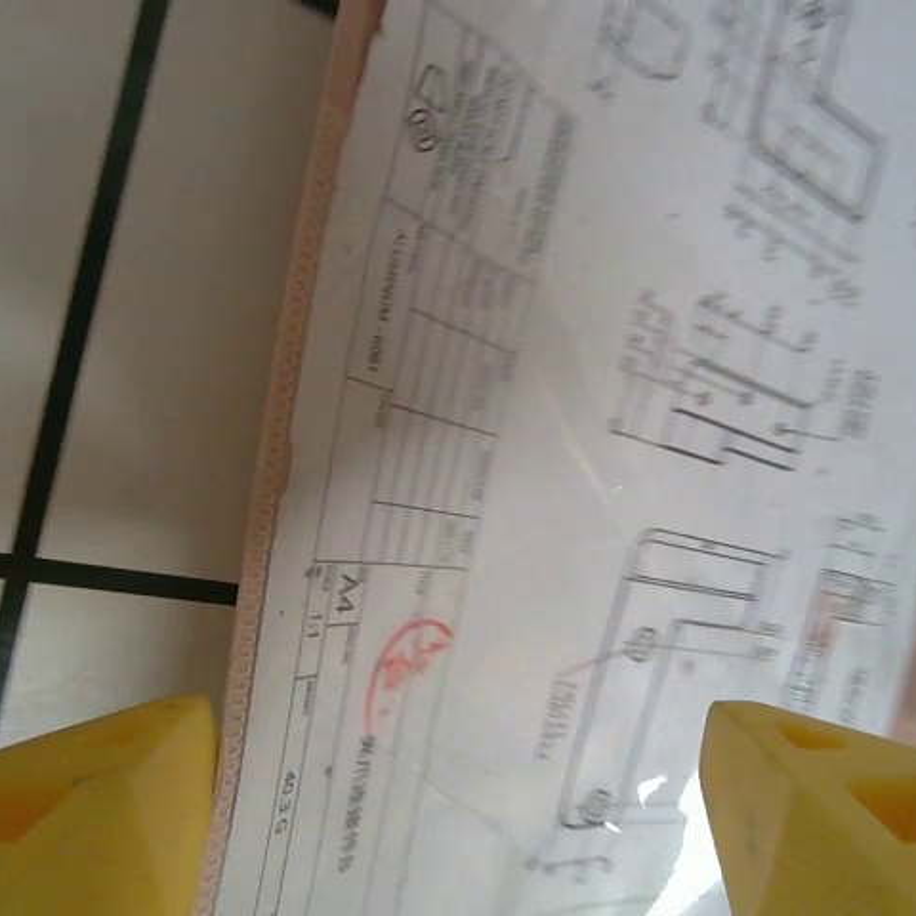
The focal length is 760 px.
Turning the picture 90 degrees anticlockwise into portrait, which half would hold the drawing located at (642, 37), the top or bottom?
top
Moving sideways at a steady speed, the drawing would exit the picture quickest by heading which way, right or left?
right
